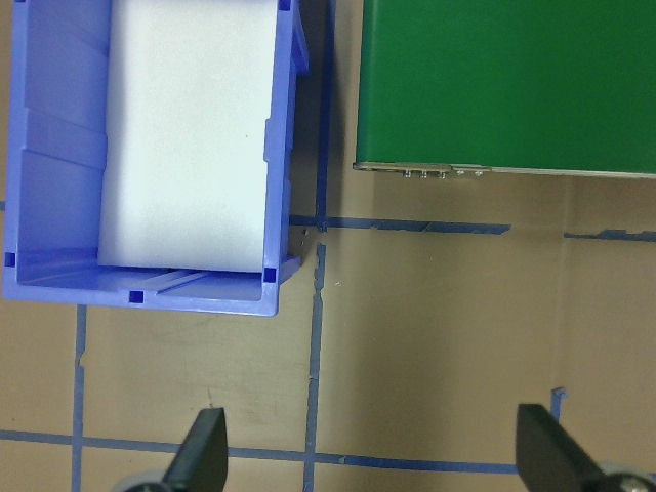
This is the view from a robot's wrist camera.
Find the distance between point (13, 377) and the camera. Answer in centimetres. Roughly is fine. Answer: approximately 49 cm
Farther one, point (424, 330) or point (385, 165)? Answer: point (424, 330)
When you look at this photo, can you tell me which of the two, point (155, 449) or point (374, 126), is positioned farther away from the camera that took it? Answer: point (155, 449)
Could you check if point (497, 243) is closer to the camera than 20 cm? Answer: nope
Need depth of point (429, 338) from the camera. Answer in centimetres. Roughly is fine. Answer: approximately 47 cm
Could you tell me how far apart point (374, 126) and point (13, 377) really are? Answer in centimetres. Roughly is fine. Answer: approximately 45 cm
